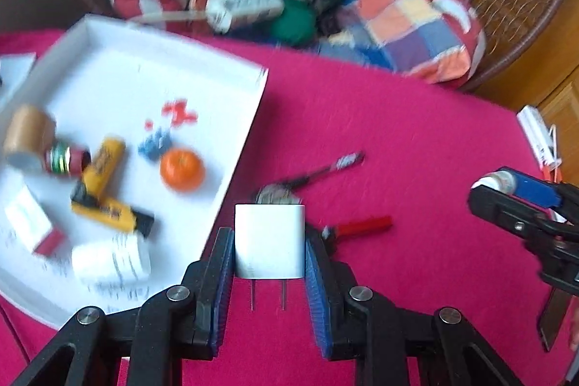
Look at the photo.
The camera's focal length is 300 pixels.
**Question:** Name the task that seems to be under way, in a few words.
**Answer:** Picking up a white plug-like block

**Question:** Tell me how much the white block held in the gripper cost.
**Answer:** I can't tell its price from the photo.

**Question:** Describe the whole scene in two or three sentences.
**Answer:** A black gripper holds a white block with two thin metal prongs above a bright pink surface. To the left is a white tray with small items, including an orange round object, a yellow and black tool and a white container. Patterned fabric lies at the top, and part of another black gripper is visible on the right.

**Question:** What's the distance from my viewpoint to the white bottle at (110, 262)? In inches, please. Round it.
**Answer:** 8 inches or so.

